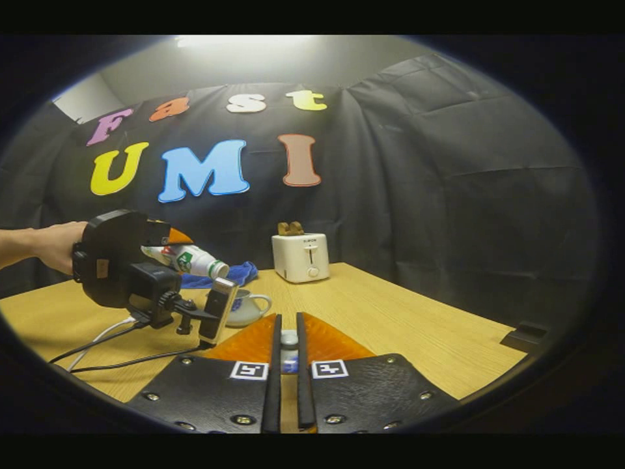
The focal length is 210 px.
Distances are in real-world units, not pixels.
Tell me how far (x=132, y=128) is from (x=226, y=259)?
0.96 metres

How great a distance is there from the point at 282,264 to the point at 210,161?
0.55m

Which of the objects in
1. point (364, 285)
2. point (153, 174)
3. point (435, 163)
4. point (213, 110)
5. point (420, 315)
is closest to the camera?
point (420, 315)

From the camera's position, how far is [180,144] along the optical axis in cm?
70.1

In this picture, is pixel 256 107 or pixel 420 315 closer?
pixel 420 315

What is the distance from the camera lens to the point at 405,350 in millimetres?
200

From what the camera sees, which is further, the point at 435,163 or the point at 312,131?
the point at 312,131

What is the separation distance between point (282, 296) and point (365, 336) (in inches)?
9.94

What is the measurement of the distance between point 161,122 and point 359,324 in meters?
1.20

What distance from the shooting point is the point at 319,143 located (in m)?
0.84

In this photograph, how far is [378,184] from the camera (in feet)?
2.52

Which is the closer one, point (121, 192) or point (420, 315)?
point (420, 315)

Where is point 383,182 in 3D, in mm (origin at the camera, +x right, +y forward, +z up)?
(281, 756, 226)

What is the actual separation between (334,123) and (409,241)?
691mm

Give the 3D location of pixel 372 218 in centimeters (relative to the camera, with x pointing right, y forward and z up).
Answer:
(23.6, 79.1, 7.1)

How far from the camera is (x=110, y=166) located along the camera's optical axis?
57.2 cm

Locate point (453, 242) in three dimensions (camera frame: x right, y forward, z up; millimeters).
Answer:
(451, 545, -24)

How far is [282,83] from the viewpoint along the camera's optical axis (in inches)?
35.17

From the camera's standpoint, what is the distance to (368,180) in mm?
798

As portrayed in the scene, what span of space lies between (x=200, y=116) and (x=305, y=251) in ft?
2.91

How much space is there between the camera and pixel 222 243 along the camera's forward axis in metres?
0.73

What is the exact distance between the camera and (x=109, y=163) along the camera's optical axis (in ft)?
1.86

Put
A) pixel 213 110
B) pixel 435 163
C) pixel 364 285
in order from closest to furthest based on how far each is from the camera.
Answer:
pixel 364 285, pixel 435 163, pixel 213 110
